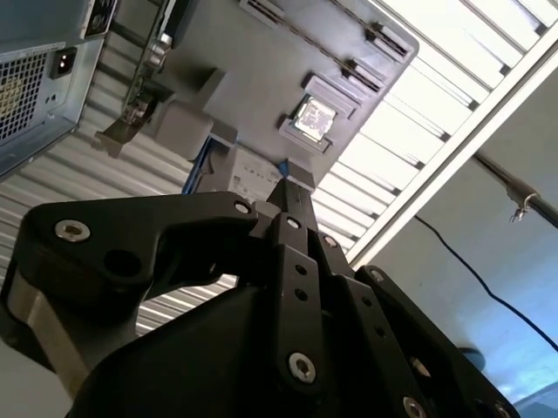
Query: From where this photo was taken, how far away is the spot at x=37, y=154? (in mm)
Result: 288 mm, roughly.
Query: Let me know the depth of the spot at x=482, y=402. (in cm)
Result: It's 7.8 cm away.
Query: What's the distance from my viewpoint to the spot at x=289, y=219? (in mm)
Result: Roughly 123 mm from the viewpoint.
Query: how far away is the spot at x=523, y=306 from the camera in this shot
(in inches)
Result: It's about 67.8 in away.
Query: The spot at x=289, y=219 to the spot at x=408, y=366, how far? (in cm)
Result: Just about 6.2 cm.
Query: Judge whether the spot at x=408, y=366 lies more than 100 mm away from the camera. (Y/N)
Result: N.
